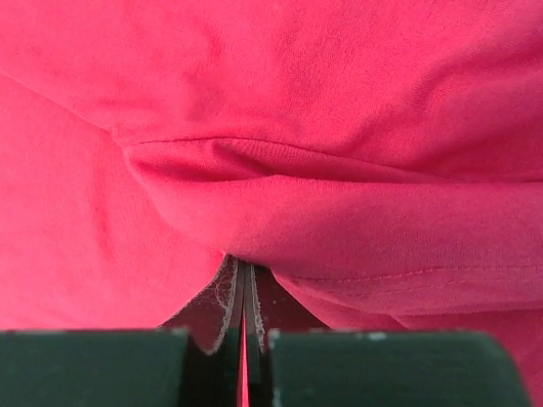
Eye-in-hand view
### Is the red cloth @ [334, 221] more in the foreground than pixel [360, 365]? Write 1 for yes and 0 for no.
0

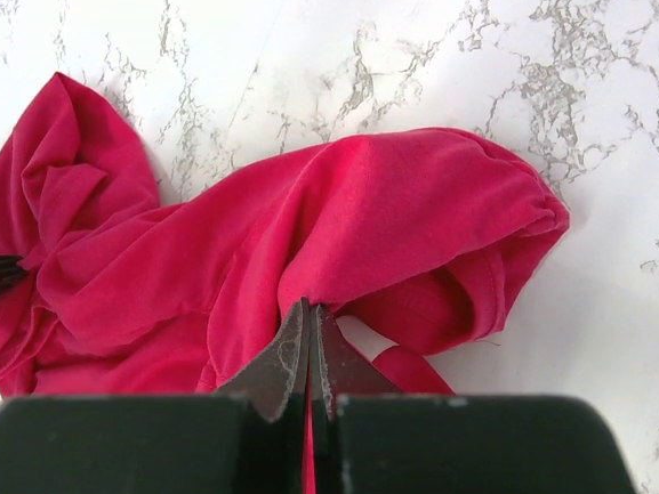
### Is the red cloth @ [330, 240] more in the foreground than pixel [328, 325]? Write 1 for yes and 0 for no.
0

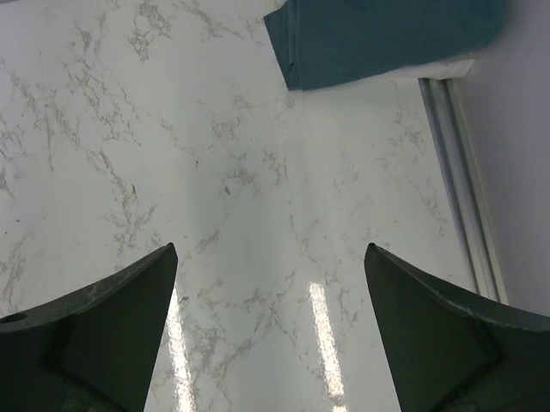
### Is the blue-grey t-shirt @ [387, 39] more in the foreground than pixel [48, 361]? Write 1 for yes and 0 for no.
0

